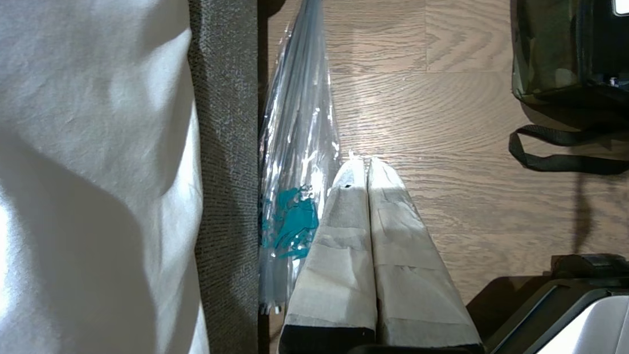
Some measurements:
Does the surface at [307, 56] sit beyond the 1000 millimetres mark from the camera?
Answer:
no
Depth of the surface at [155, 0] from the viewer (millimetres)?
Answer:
approx. 242 millimetres
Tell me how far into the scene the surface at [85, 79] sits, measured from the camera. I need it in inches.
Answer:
approx. 7.2 inches
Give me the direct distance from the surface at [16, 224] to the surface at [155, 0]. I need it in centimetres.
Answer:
approx. 16.3 centimetres
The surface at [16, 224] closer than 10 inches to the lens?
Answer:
yes
